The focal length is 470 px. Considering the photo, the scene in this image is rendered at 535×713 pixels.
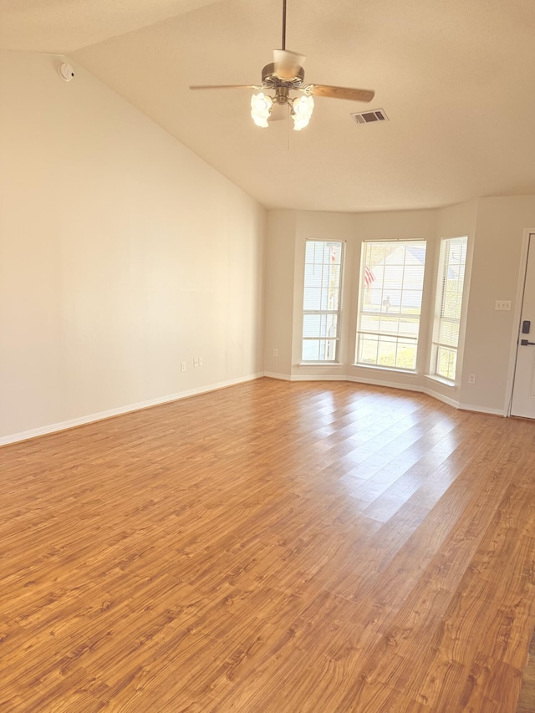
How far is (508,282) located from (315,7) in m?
3.61

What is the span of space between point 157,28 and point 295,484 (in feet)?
12.1

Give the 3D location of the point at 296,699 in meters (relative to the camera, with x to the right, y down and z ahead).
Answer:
(0.10, 1.24, 1.70)

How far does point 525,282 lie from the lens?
5.29 meters

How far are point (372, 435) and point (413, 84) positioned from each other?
3.11 m

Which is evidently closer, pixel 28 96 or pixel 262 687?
pixel 262 687

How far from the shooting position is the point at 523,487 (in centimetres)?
359

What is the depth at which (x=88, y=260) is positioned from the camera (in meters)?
4.62

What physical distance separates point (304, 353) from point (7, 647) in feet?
18.8

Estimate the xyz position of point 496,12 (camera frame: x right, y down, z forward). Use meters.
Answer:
(1.42, -2.13, 2.90)

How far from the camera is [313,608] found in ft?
7.15

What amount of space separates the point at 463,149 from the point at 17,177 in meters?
4.07

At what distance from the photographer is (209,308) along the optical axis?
6172mm

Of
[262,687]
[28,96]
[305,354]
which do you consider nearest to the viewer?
[262,687]

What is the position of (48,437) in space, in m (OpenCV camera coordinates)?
(-2.04, 0.76, 4.37)

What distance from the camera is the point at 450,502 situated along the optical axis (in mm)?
3287

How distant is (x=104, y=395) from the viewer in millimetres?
4949

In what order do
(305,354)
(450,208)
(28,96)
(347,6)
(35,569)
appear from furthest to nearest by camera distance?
(305,354) → (450,208) → (28,96) → (347,6) → (35,569)

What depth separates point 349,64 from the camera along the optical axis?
144 inches

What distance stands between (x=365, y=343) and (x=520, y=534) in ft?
14.7

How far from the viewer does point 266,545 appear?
105 inches

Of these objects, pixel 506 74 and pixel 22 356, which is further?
pixel 22 356

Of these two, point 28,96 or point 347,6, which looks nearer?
point 347,6
